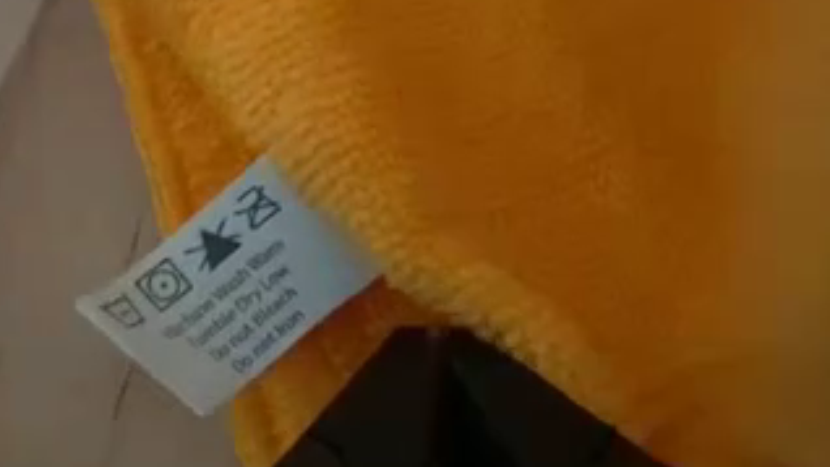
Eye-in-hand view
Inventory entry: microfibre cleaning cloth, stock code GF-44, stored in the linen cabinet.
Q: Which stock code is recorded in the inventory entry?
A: GF-44
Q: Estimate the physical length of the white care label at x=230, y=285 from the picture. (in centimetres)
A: 2.8 cm
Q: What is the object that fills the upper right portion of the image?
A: It is a piece of soft, plush fabric.
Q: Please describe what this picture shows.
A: The picture shows a close-up of a plush orange-yellow fabric item with a white printed tag protruding from its edge, above a pale surface, with a dark object at the bottom of the view.
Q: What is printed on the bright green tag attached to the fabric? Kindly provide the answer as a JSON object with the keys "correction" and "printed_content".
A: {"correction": "The tag is white, not bright green.", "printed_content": "Four laundry symbols and four lines of washing, drying, bleaching and ironing instructions"}
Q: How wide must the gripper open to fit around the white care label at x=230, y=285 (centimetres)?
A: 1.9 cm
